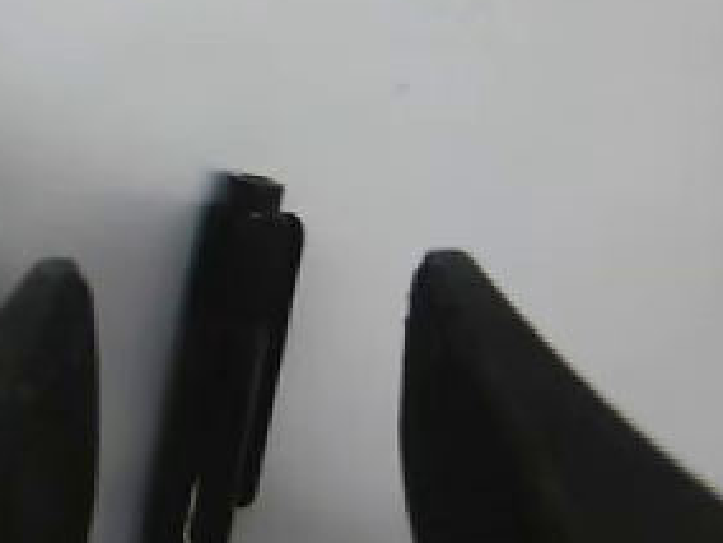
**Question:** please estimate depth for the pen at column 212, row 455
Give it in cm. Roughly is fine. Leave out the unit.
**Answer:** 16

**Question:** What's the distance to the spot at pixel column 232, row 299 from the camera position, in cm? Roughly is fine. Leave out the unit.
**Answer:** 15

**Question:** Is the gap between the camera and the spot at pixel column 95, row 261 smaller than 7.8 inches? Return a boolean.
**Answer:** true

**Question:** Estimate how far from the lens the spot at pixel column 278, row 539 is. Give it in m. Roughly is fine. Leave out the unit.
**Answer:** 0.17

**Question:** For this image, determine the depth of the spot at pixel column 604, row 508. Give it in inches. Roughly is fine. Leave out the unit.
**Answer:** 3

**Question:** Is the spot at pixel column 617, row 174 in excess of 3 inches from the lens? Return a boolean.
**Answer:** true

